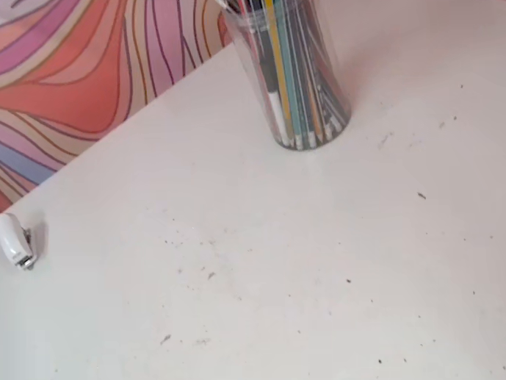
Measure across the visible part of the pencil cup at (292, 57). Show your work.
Physical size ≈ 14.1 cm
Endpoints: (271, 4), (326, 143)
Apparent size = √((326 − 271)² + (143 − 4)²) = 149 px
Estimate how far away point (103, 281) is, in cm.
49.1
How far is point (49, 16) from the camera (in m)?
0.624
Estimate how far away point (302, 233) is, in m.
0.432
